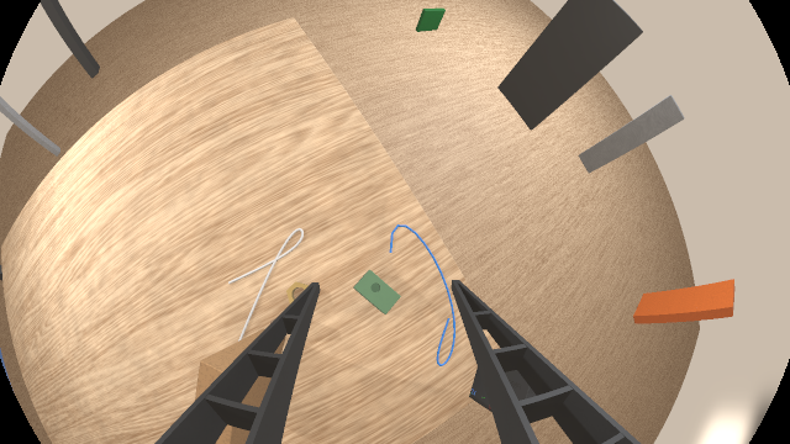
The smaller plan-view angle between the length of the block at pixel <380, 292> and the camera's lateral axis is 40 deg.
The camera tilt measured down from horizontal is 71 deg.
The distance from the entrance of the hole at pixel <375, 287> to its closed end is 9 millimetres.
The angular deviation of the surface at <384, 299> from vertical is 89 deg.
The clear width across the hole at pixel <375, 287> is 15 millimetres.
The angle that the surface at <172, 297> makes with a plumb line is 90 deg.
